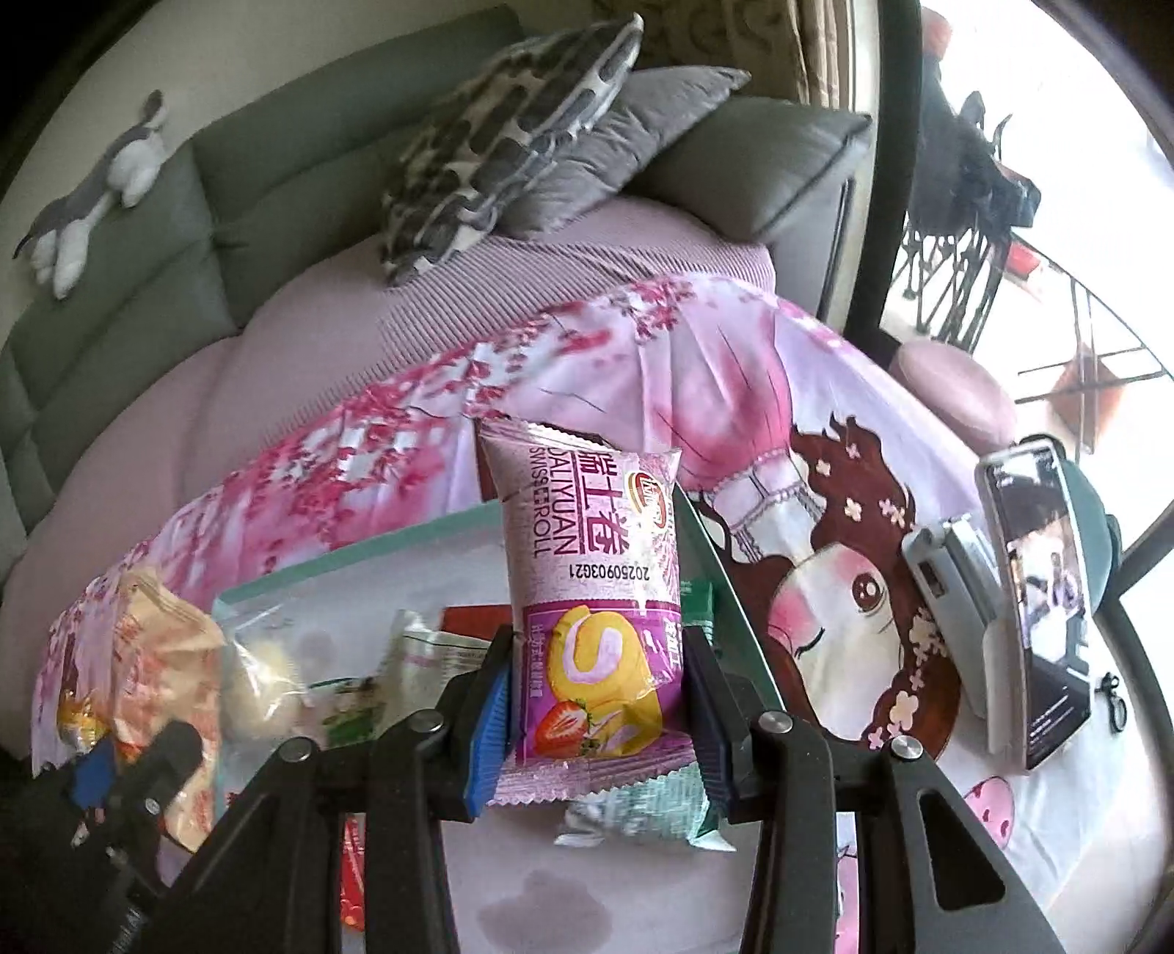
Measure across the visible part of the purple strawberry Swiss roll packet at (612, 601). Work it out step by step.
True span: about 4.0 cm
Edge pixels: (513, 606), (679, 598)
Span in pixels = sqrt((679 - 513)^2 + (606 - 598)^2) = 166 px
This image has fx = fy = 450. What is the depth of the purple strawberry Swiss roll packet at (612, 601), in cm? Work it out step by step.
Distance from the camera = focal length * true span / span in pixels = 450 * 4.0 / 166 = 10.8 cm
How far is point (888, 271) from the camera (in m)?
0.80
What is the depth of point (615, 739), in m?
0.09
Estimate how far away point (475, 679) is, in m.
0.09
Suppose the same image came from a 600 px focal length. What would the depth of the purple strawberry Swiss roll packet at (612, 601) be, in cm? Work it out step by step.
Distance from the camera = focal length * true span / span in pixels = 600 * 4.0 / 166 = 14.5 cm
